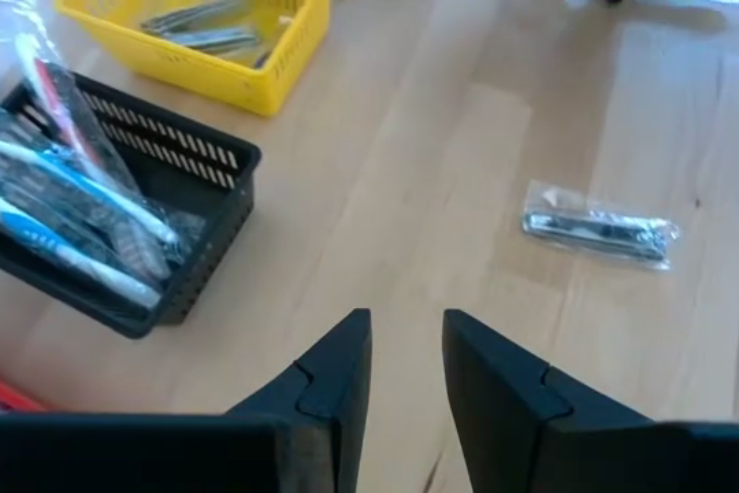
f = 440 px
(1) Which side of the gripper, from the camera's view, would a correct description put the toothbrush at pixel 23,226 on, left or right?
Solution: left
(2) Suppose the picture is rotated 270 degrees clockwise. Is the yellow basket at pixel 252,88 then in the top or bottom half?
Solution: bottom
